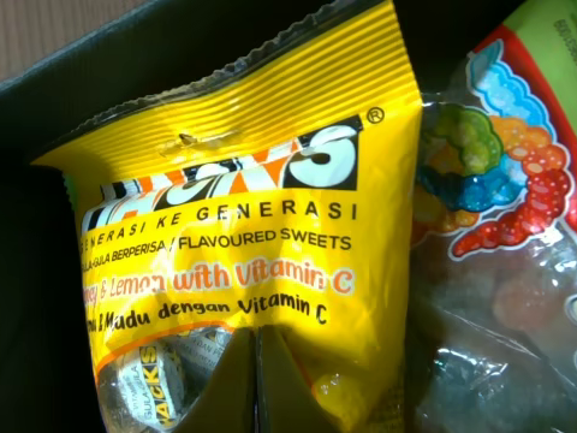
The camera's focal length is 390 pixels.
estimated depth of the red-and-green gummy packet @ (519, 191) ... 4 in
depth of the point at (518, 277) ... 4 in
the point at (576, 229) distance from lens ... 4 in
